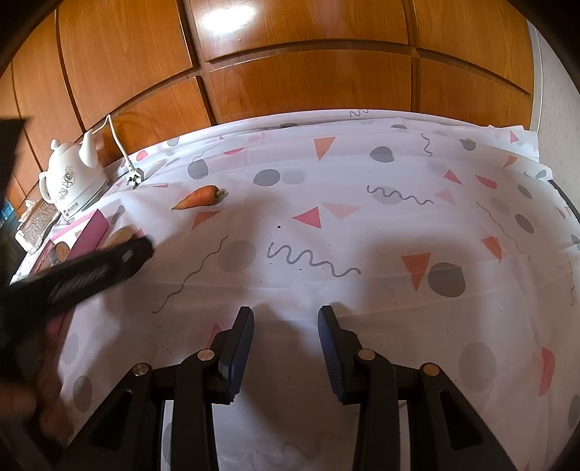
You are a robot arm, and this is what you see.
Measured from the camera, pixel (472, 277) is 11.7 cm away.
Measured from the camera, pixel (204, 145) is 35.7 cm away.
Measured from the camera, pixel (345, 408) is 8.6 cm away.
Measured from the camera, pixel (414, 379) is 6.4 cm away.
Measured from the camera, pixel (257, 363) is 10.9 cm away.
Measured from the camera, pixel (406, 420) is 7.6 cm away.
